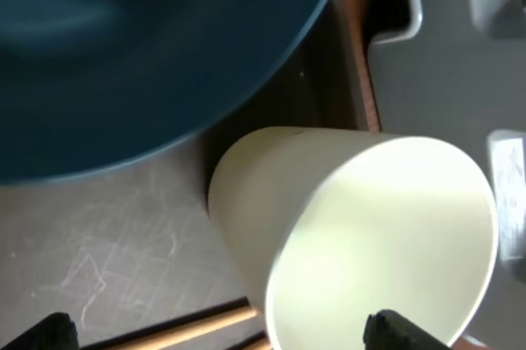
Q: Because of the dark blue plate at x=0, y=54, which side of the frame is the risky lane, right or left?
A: Left.
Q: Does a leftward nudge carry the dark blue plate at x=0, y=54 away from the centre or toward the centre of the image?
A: Away from the centre.
